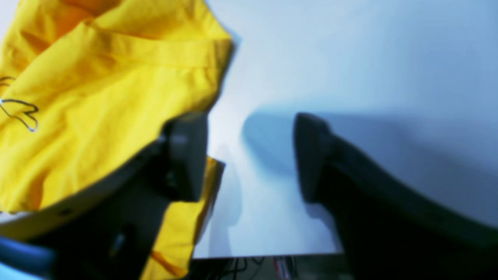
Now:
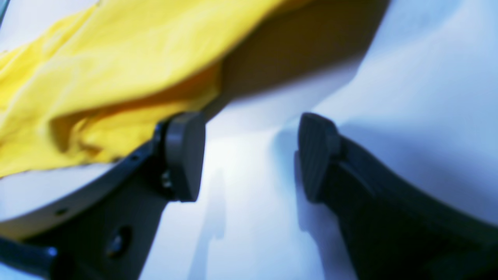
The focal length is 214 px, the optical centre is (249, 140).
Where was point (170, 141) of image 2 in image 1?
on the gripper
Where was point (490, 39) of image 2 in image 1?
out of view
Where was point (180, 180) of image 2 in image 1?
on the gripper
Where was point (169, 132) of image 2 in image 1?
on the gripper
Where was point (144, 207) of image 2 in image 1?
on the gripper
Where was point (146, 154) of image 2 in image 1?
on the gripper
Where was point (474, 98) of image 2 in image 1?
out of view
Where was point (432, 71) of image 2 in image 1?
out of view
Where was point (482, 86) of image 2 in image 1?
out of view
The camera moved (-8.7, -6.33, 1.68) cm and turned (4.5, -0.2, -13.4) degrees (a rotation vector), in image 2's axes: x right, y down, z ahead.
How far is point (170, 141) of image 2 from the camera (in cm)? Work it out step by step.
In image 1: it moves with the camera, so can't triangulate
Depth ≈ 8.0 cm
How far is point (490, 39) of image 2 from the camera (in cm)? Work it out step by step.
In image 1: out of view, so can't triangulate
Depth ≈ 11.1 cm
